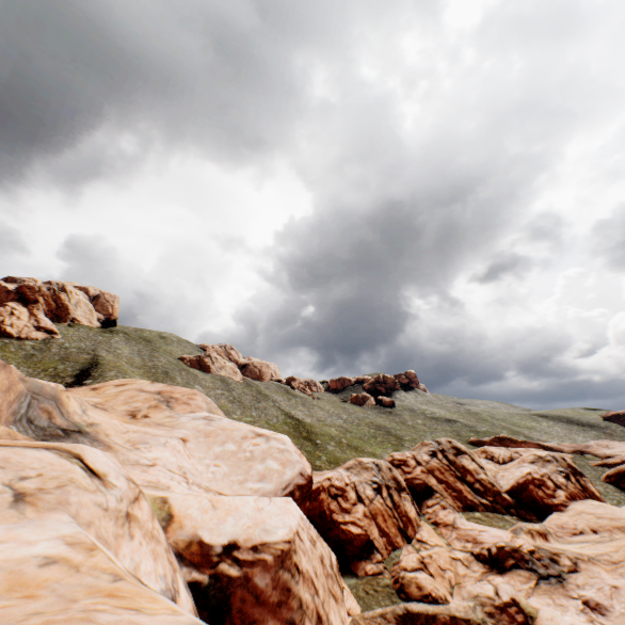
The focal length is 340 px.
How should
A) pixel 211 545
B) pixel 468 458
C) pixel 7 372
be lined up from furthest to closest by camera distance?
pixel 468 458 → pixel 7 372 → pixel 211 545

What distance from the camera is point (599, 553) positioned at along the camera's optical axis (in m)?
31.2

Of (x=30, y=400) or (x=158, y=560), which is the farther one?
(x=30, y=400)

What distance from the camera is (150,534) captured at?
7776mm

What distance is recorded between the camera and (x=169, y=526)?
9.47 meters

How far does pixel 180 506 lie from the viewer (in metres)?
10.2

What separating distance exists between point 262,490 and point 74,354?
74181 mm

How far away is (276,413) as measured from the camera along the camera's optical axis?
240 feet

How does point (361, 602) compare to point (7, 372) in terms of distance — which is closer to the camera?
point (7, 372)

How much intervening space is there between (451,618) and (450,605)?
2.65 metres

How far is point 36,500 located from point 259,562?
626 cm

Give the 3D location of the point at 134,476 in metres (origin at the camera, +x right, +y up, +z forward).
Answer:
(-6.52, -6.04, 12.54)

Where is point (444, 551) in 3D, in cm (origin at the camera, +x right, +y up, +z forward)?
(1294, -2361, 3373)

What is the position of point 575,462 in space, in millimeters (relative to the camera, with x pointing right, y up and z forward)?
(49074, -28144, 64070)

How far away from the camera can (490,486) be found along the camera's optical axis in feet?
151

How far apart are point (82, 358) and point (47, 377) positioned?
10.7 meters

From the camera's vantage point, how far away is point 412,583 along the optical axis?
1125 inches

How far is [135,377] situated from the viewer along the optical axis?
220ft

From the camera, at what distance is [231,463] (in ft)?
56.6

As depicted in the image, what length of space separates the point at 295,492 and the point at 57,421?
10906mm

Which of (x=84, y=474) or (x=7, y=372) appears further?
(x=7, y=372)

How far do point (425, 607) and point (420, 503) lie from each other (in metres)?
18.2

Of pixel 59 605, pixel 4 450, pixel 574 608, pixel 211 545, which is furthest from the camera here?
pixel 574 608
